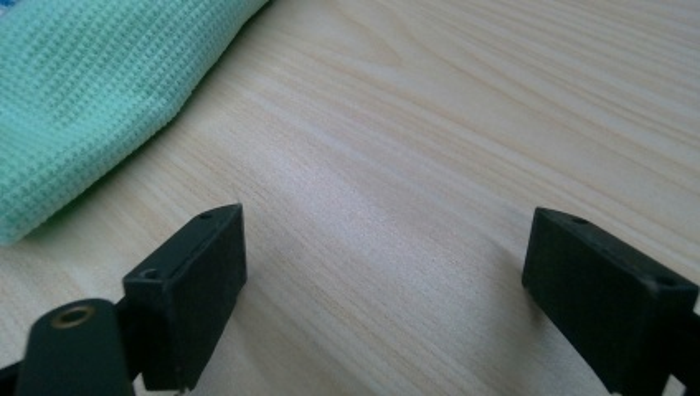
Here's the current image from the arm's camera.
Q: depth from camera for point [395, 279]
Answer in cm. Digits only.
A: 10.2
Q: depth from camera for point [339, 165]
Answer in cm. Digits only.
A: 12.1
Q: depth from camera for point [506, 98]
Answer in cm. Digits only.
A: 13.6
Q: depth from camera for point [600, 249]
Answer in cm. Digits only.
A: 6.3
